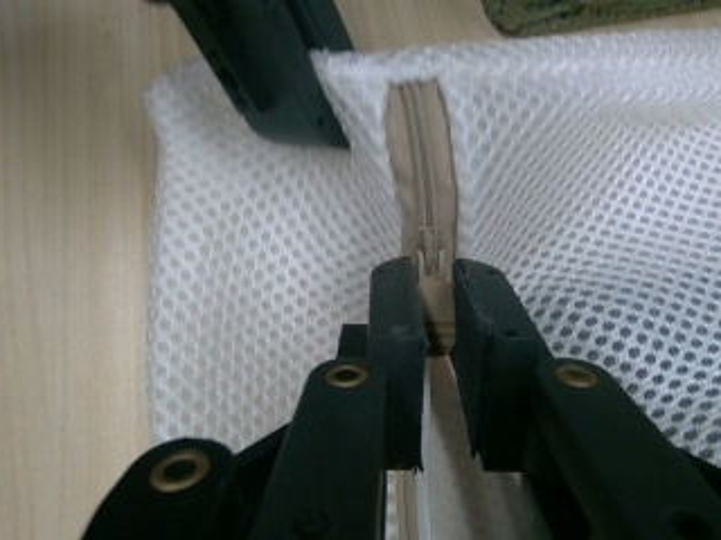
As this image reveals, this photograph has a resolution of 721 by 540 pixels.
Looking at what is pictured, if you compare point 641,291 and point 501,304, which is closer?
point 501,304

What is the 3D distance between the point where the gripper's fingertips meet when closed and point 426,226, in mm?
19

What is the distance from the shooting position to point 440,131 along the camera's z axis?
12.3 centimetres

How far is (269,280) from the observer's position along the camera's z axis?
0.432 ft

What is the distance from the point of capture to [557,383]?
6.8 centimetres

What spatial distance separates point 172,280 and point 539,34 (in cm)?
15.0

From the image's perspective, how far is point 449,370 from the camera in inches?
3.87

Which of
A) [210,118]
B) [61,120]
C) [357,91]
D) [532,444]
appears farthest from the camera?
[61,120]

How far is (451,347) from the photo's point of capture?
9.7 cm

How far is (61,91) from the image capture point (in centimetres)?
16.7

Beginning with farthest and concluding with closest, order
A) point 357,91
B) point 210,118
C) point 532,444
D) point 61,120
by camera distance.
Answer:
point 61,120
point 210,118
point 357,91
point 532,444

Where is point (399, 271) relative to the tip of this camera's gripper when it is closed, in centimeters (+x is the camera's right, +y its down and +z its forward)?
(-0.8, -0.6, -0.9)

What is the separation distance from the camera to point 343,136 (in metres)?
0.127

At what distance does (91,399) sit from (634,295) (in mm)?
153

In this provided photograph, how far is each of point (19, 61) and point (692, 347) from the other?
227 millimetres

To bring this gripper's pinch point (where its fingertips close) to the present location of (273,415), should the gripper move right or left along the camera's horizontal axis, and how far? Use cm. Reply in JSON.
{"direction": "left", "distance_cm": 3.7}

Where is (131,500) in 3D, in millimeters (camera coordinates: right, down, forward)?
(-25, 25, 55)

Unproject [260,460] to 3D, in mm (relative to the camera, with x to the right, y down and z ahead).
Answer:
(-13, 26, 67)

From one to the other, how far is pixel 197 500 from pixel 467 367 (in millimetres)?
48

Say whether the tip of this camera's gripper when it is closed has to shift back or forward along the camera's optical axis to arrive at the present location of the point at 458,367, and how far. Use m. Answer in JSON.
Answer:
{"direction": "back", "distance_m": 0.021}

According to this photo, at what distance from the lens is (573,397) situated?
6.5 cm

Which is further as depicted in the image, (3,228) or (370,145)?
(3,228)

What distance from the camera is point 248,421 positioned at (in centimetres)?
11.8

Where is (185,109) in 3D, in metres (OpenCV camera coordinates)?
(-0.050, -0.046, 0.143)

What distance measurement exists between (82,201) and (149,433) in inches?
2.95

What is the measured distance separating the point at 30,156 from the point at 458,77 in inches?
5.29

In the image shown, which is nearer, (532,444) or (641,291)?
(532,444)
